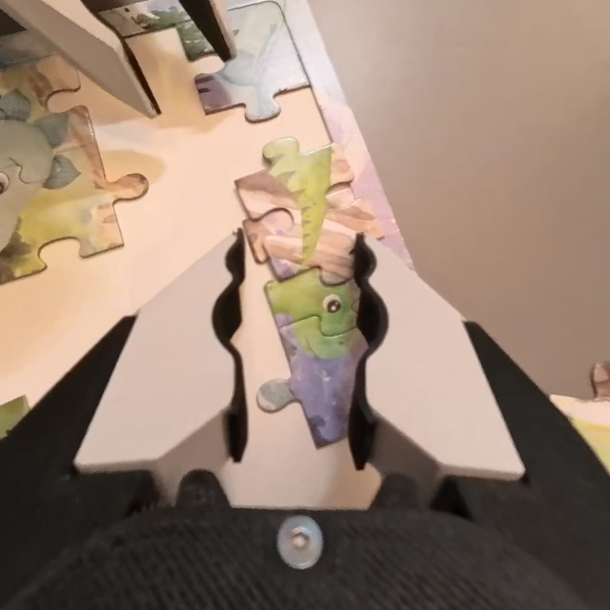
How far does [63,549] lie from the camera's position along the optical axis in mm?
55

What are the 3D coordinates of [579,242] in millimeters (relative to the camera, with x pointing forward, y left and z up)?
(164, -116, 27)

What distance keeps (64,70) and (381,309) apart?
0.555 feet

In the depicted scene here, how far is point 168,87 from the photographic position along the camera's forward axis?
160 mm

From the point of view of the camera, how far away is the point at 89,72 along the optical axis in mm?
124

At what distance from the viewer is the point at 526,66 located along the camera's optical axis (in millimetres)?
170

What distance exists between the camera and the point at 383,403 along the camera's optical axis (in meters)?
0.074

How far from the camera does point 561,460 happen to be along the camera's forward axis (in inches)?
2.60

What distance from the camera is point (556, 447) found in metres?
0.068

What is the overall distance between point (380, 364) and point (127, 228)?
120 mm

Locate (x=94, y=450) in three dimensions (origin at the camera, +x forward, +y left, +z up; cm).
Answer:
(6.6, 3.4, -2.3)

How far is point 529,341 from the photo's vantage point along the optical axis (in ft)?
0.521

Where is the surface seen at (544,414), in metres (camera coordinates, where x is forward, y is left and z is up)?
(0.073, -0.043, -0.019)

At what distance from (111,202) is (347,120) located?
0.342ft

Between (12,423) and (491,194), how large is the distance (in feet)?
0.677

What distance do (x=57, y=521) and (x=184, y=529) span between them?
0.065ft

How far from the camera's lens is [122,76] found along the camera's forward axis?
125 millimetres
